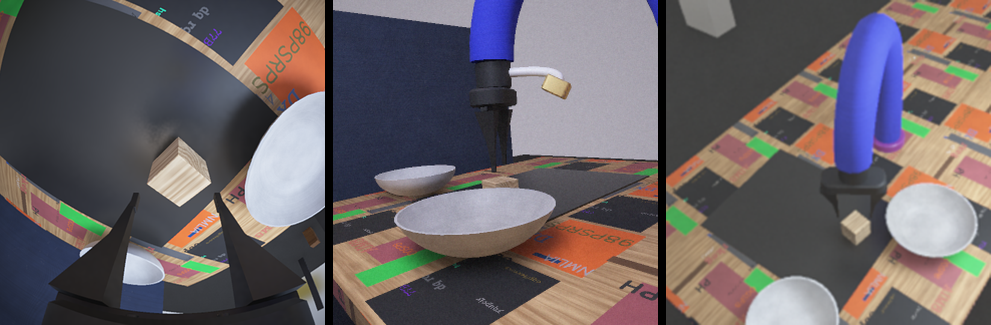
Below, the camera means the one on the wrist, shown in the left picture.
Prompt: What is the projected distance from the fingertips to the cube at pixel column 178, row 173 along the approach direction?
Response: 1.9 cm

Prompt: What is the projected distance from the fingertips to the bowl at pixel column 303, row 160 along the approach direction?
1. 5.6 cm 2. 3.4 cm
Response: 1.

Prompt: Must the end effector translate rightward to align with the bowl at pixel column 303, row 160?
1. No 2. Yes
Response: 2.

